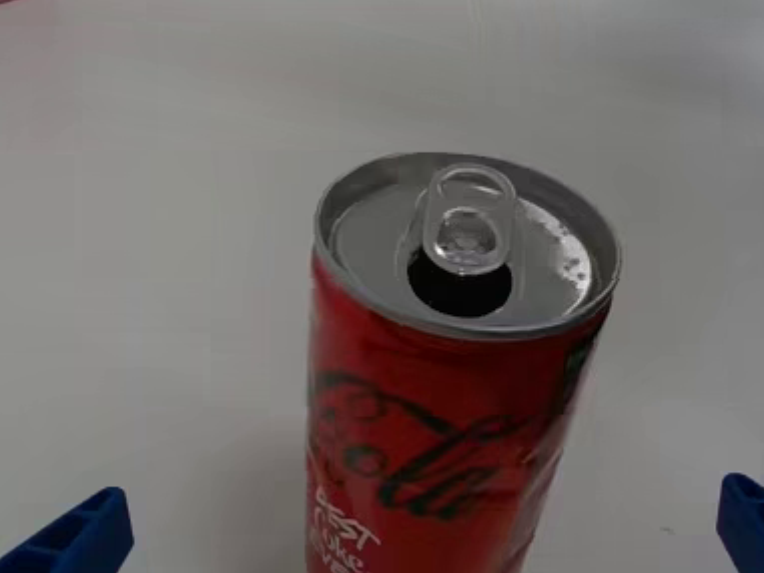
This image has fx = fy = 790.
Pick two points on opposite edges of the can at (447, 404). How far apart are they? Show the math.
True size ~ 4.9 cm
Opposite edges: (307, 400), (573, 409)
Size in the image = sqrt((573 - 307)**2 + (409 - 400)**2) = 266 px
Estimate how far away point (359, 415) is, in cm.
13.4
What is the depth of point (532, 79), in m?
0.439
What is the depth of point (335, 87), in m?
0.404
